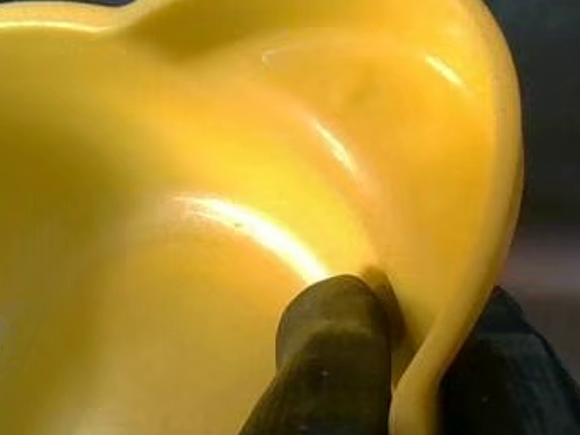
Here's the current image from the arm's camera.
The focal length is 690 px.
> Can you tell me whether the point at (143, 31) or the point at (465, 372) is closer to the camera? Format: JSON
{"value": "point at (465, 372)"}
> Based on this photo, what's the distance between the point at (317, 412) and the point at (393, 342) in meters? Format: JSON
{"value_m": 0.028}
> If I drew a straight line from the point at (143, 31) to the point at (465, 372), how long would it be in meters? Format: JSON
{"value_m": 0.065}
> Estimate depth: the point at (254, 167). (Unit: meters) Format: JSON
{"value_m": 0.115}
> Camera-to-point at (369, 410) range in meters? Format: JSON
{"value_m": 0.061}
> In terms of distance from the camera, by what margin does the point at (11, 406) exceed the point at (393, 342) in meters? Format: JSON
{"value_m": 0.037}
> the depth at the point at (317, 412) in meters? Format: JSON
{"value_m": 0.061}
